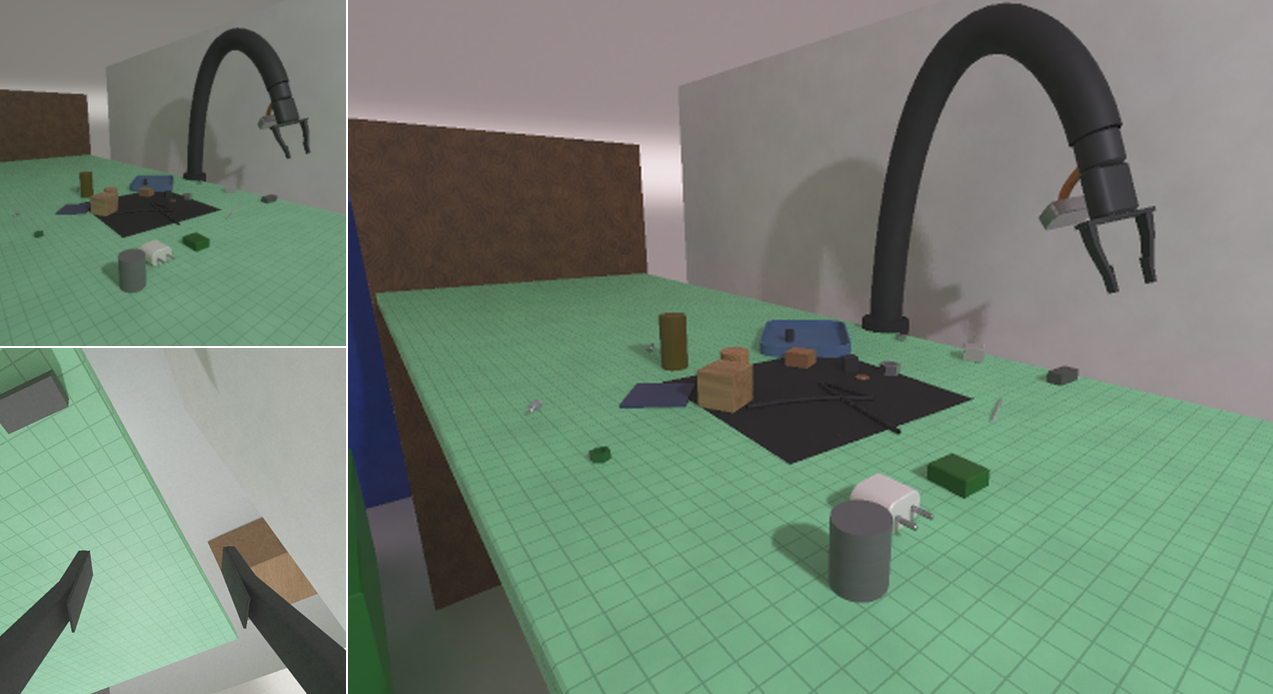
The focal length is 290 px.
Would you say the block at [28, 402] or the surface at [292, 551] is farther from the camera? The surface at [292, 551] is deeper.
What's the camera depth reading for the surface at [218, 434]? Around 760 millimeters.
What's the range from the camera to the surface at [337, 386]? It's roughly 233 millimeters from the lens.
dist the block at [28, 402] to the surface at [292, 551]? Roughly 536 millimeters.
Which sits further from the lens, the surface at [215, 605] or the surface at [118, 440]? The surface at [215, 605], by depth.
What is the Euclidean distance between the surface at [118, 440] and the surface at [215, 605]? Roughly 300 millimeters.
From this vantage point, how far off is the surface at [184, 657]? It's 533 millimeters away.
